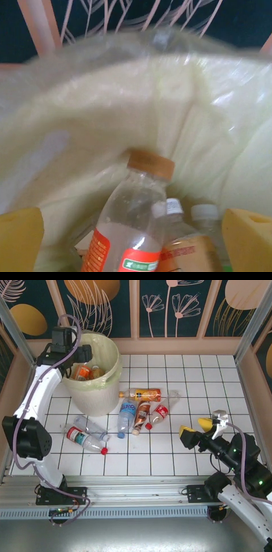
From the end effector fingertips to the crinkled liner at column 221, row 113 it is 4.0 inches.
